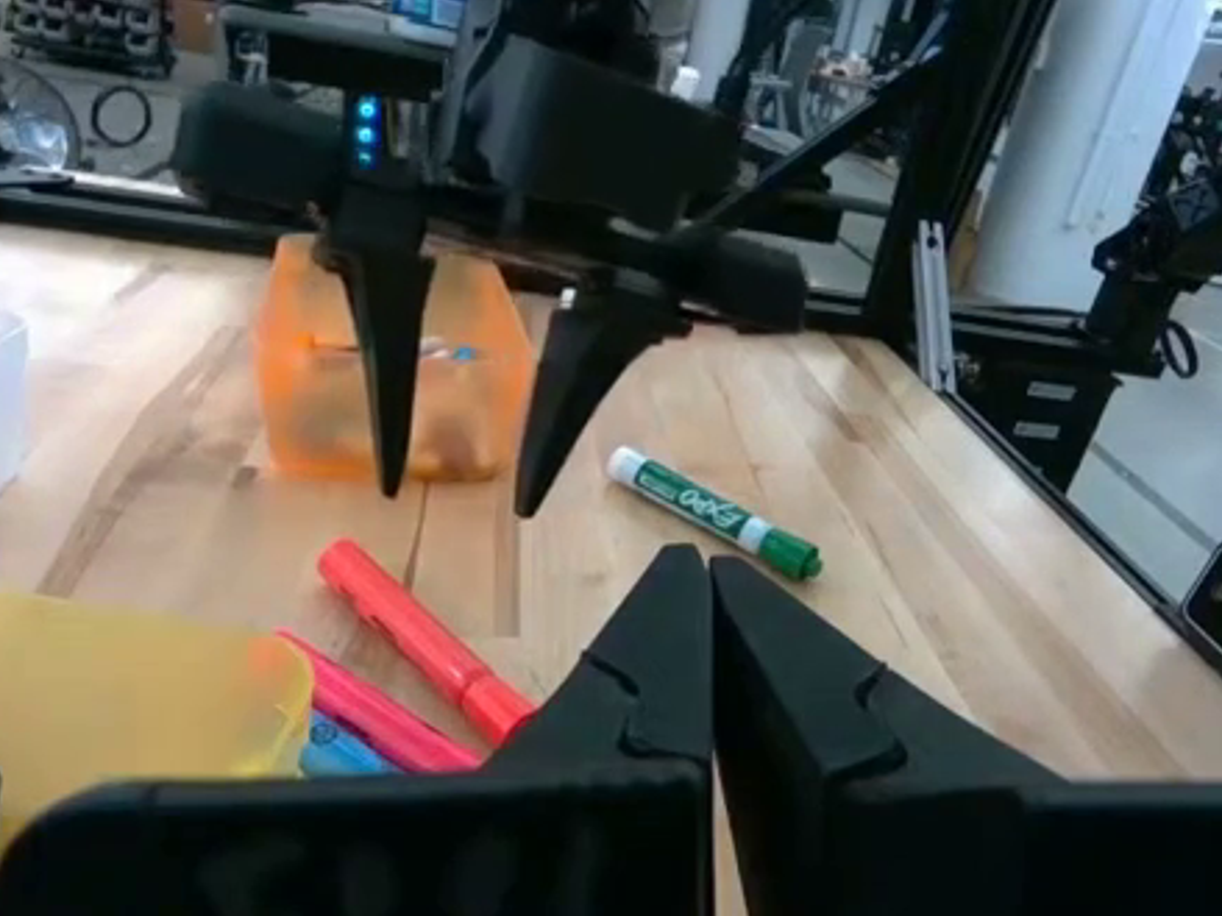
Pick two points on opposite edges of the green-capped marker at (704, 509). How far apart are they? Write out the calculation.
True size: about 12.1 cm
Endpoints: (610, 459), (818, 571)
Apparent size = sqrt((818 - 610)^2 + (571 - 459)^2) = 236 px
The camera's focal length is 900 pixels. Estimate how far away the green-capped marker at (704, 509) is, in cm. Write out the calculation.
Distance = focal length * true size / apparent size = 900 * 12.1 / 236 = 46.1 cm
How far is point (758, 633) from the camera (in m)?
0.082
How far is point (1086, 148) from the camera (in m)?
3.270
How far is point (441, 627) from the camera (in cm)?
33.4
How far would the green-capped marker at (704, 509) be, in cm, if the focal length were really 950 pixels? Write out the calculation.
Distance = focal length * true size / apparent size = 950 * 12.1 / 236 = 48.7 cm
